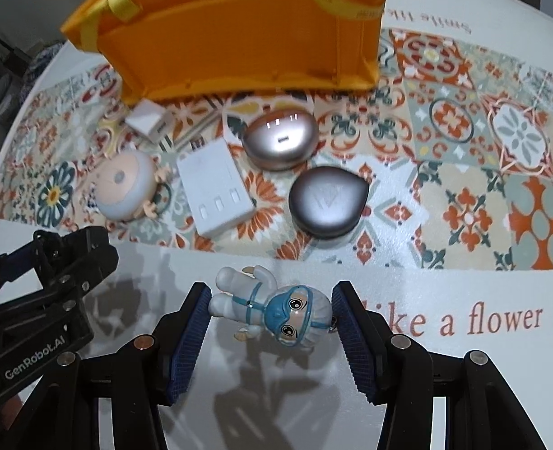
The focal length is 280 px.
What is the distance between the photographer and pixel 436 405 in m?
0.156

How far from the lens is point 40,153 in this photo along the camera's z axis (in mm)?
315

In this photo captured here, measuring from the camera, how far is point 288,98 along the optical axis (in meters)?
0.252

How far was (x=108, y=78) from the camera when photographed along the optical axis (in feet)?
1.081

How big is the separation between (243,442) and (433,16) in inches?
21.31

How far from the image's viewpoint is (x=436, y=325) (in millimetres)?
174

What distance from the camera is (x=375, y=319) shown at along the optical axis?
0.087m

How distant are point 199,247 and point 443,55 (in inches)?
13.56

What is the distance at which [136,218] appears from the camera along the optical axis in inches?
9.50

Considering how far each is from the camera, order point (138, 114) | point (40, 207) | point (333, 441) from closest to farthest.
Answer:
point (333, 441), point (138, 114), point (40, 207)

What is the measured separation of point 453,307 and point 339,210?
0.119m

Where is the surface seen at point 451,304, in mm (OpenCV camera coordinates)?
(134, 61, 176)

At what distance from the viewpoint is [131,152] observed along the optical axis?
0.759 feet

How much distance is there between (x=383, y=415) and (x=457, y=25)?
1.546 ft

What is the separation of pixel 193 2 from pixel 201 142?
0.133 meters

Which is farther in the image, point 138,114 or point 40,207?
point 40,207

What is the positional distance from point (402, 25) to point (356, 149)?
22.1cm

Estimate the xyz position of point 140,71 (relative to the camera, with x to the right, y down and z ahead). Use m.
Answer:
(-0.145, -0.164, 0.239)

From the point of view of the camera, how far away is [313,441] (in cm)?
16.4

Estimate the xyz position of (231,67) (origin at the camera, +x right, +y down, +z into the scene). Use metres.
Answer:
(-0.043, -0.153, 0.238)

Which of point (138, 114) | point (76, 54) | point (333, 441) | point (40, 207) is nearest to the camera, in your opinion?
point (333, 441)

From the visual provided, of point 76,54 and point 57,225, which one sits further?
point 76,54

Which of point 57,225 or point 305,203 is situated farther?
point 57,225
